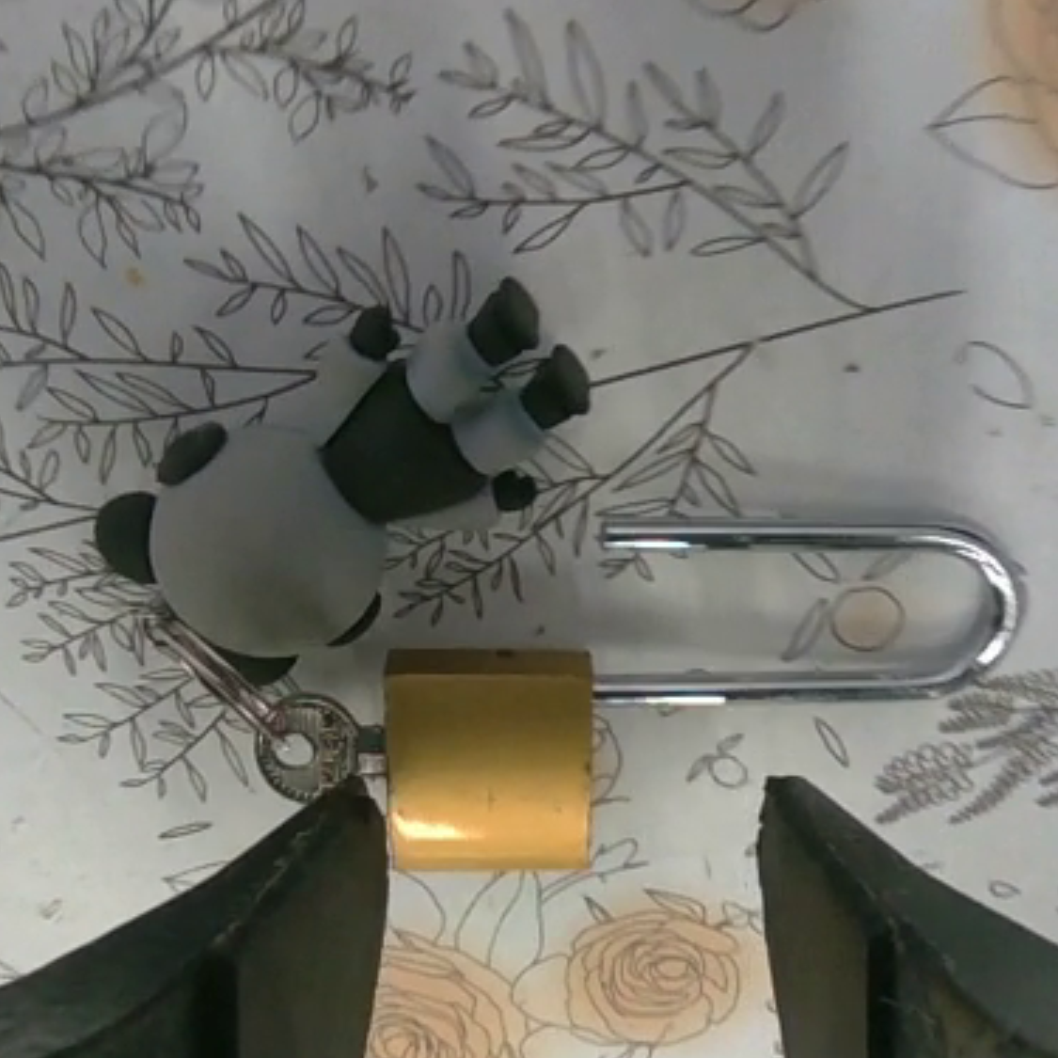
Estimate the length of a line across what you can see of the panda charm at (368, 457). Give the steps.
Real size ≈ 5.2 cm
Edge pixels: (173, 612), (536, 325)
Apparent size = √((536 − 173)² + (612 − 325)²) = 463 px
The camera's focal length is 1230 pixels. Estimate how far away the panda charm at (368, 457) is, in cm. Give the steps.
Depth = focal length × real size / apparent size = 1230 × 5.2 / 463 = 13.8 cm
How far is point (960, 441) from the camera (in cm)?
14.6
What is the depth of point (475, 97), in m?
0.13
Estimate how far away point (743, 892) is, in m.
0.18
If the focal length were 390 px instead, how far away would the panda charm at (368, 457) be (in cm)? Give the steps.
Depth = focal length × real size / apparent size = 390 × 5.2 / 463 = 4.4 cm
